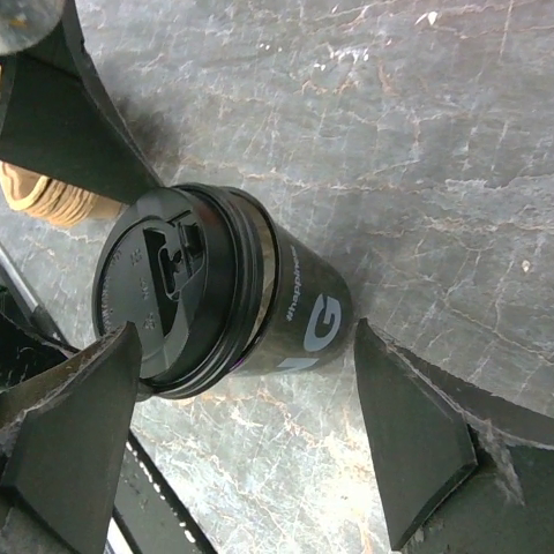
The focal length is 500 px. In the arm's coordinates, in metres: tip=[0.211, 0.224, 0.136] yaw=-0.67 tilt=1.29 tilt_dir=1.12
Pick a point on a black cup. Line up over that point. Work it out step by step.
Black cup: pixel (234, 302)
Where the gripper would land: (407, 378)
Error right in the picture ≈ -0.021 m
Error up in the picture ≈ 0.018 m
Picture right, in the arm's axes = (cos(yaw), sin(yaw)) = (cos(-0.67), sin(-0.67)) = (0.784, -0.621)
Picture up, in the arm's axes = (-sin(yaw), cos(yaw)) = (0.621, 0.784)
Move = error right × picture right + error up × picture up = -0.021 × (0.784, -0.621) + 0.018 × (0.621, 0.784) = (-0.005, 0.027) m
Target = tip + move = (0.211, 0.224) + (-0.005, 0.027) = (0.206, 0.251) m
Distance to move = √((-0.005)² + 0.027²) = 0.027 m
Lined up already (within 0.02 m)? 0.027 ≥ 0.02, so no
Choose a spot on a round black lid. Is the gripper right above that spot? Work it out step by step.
Round black lid: pixel (163, 282)
Where the gripper would land: (407, 378)
Error right in the picture ≈ -0.051 m
Error up in the picture ≈ 0.030 m
Picture right, in the arm's axes = (cos(yaw), sin(yaw)) = (cos(-0.67), sin(-0.67)) = (0.784, -0.621)
Picture up, in the arm's axes = (-sin(yaw), cos(yaw)) = (0.621, 0.784)
Move = error right × picture right + error up × picture up = -0.051 × (0.784, -0.621) + 0.030 × (0.621, 0.784) = (-0.021, 0.055) m
Target = tip + move = (0.211, 0.224) + (-0.021, 0.055) = (0.190, 0.279) m
Distance to move = √((-0.021)² + 0.055²) = 0.059 m
Lined up (within 0.02 m)? 0.059 ≥ 0.02, so no
